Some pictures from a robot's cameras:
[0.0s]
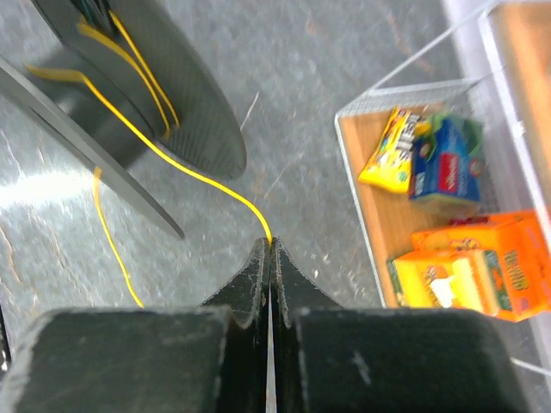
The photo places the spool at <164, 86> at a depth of 0.21m.
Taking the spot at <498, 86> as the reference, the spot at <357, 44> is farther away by 0.25m.
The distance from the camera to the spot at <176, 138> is 0.27m.
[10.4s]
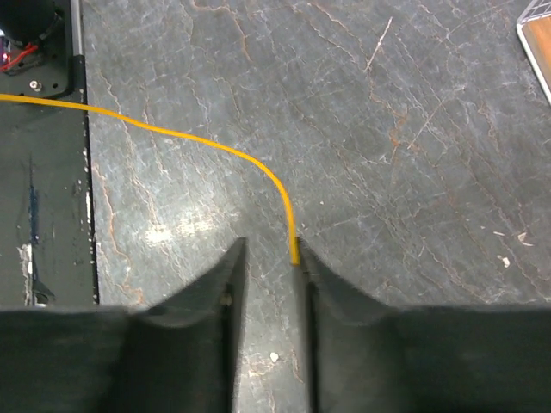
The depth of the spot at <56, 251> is 0.32m.
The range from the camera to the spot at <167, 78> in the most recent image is 0.36m.
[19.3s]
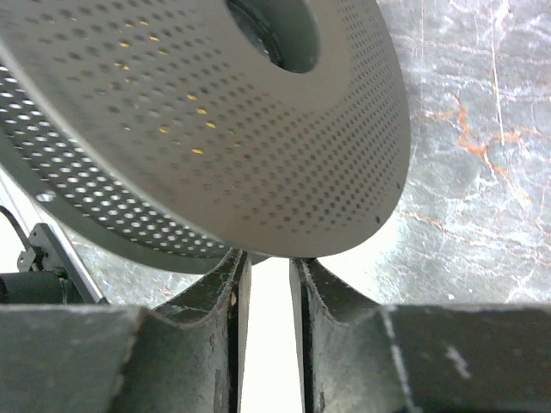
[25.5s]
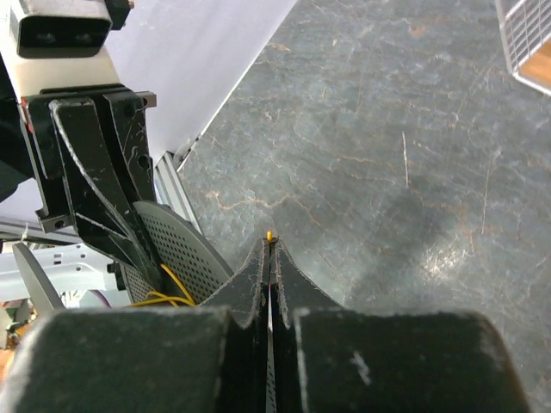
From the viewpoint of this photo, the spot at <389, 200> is 0.38m away.
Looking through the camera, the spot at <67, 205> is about 0.23m away.
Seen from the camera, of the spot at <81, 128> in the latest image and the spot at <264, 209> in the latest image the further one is the spot at <264, 209> in the latest image.
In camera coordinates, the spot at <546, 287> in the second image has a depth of 0.26m.
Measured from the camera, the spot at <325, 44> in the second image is 0.34m away.
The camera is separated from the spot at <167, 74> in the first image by 0.19m.
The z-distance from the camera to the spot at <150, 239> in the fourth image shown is 0.20m.
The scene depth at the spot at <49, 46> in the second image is 0.38m.
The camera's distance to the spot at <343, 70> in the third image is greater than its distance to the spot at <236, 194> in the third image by 0.05m.
